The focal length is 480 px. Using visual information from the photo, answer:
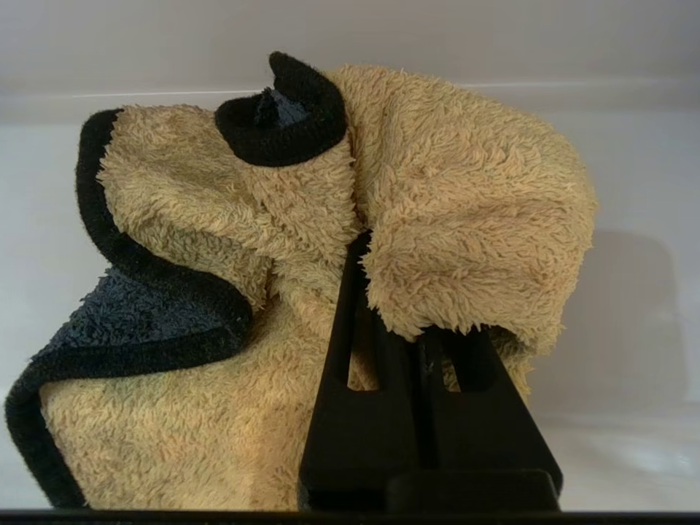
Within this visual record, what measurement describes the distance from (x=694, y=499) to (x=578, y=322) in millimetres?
58

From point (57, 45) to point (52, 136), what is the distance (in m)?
0.049

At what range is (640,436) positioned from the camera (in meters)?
0.140

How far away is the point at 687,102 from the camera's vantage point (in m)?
0.183

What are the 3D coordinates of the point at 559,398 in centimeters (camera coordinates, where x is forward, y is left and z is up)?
(15.1, -6.7, -4.3)

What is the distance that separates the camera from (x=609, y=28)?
17.2cm

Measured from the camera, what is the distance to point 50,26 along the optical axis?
0.579 feet

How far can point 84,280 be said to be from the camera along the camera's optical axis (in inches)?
7.42

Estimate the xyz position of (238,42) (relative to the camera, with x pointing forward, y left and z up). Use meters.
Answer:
(0.180, 0.042, 0.083)

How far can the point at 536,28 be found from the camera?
0.569 ft

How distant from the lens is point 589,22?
171 mm

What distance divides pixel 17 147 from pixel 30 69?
0.042 metres

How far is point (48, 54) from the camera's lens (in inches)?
7.30

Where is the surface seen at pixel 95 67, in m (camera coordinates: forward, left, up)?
(0.190, 0.102, 0.078)

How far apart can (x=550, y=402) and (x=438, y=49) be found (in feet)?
0.436

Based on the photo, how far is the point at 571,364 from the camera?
149mm

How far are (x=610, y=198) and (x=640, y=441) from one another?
81mm
